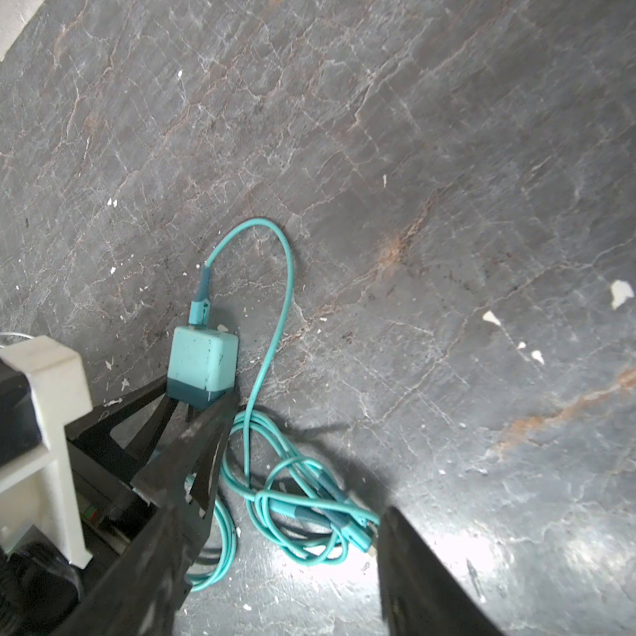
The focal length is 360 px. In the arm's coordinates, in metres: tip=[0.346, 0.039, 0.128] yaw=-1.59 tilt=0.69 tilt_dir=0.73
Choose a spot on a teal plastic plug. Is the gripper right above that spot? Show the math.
Teal plastic plug: pixel (204, 350)
Where the gripper would land: (380, 417)
Gap right in the image ≈ -0.102 m
Gap up in the image ≈ 0.034 m
Image right, in the arm's axes = (cos(yaw), sin(yaw)) = (cos(-1.59), sin(-1.59)) = (-0.019, -1.000)
Image up, in the arm's axes = (-sin(yaw), cos(yaw)) = (1.000, -0.019)
Move = gap right × image right + gap up × image up = -0.102 × (-0.019, -1.000) + 0.034 × (1.000, -0.019) = (0.036, 0.101) m
Target = tip + move = (0.346, 0.039) + (0.036, 0.101) = (0.382, 0.140) m
Length of the move = √(0.036² + 0.101²) = 0.107 m
Lined up (within 0.02 m)? 0.107 ≥ 0.02, so no
